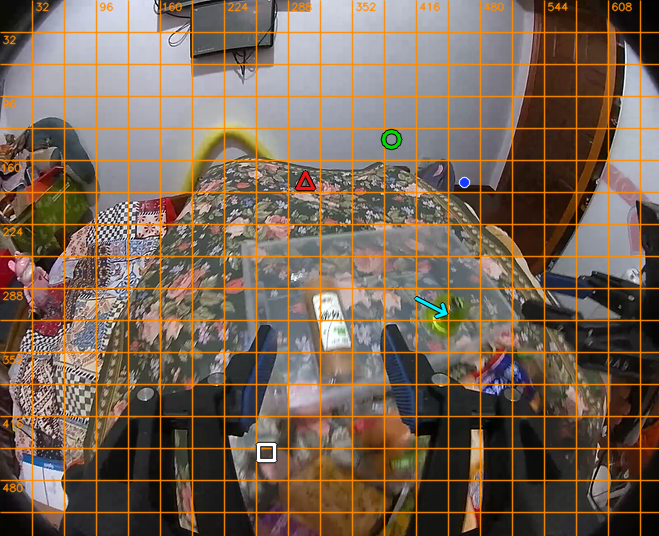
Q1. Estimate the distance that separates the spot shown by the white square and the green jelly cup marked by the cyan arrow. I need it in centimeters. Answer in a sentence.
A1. The segment joining the spot shown by the white square and the green jelly cup marked by the cyan arrow has a length of 23.4 cm.

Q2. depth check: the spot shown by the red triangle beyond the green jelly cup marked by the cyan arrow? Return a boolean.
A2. true

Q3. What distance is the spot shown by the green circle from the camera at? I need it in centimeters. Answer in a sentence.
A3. The distance between the lens and the spot shown by the green circle is 142.7 cm.

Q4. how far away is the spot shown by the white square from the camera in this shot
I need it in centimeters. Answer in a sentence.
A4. The estimated depth of the spot shown by the white square from the camera is 17.4 cm.

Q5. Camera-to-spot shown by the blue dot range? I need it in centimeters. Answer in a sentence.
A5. The spot shown by the blue dot appears at a camera distance of 185.0 cm.

